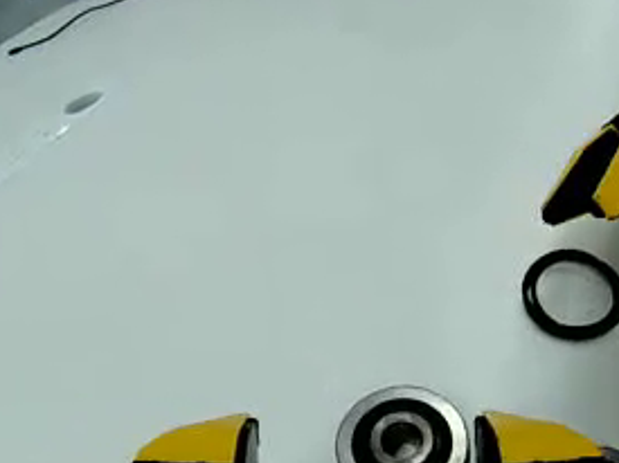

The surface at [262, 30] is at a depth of 0.459 m.
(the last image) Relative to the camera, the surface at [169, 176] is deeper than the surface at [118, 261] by 0.048 m.
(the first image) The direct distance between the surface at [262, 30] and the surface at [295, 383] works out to 0.388 m.
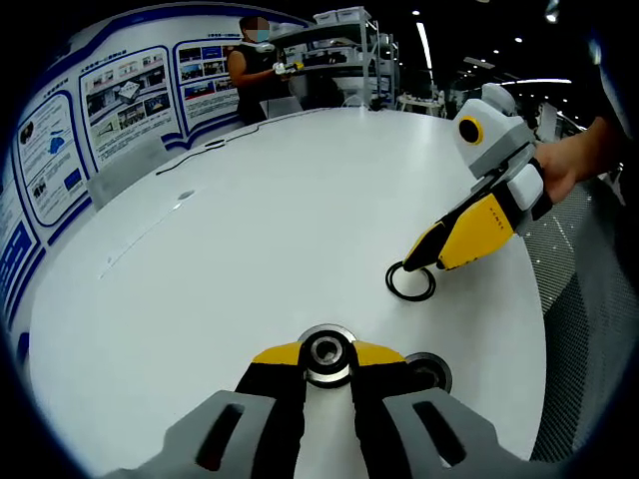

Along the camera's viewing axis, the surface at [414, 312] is 0.155 m out.
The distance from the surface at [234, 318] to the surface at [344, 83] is 3.921 m.
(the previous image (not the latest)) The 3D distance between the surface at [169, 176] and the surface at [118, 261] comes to 0.072 m.
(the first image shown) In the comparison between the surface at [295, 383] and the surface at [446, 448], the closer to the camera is the surface at [446, 448].
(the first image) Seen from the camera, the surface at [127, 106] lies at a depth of 0.389 m.
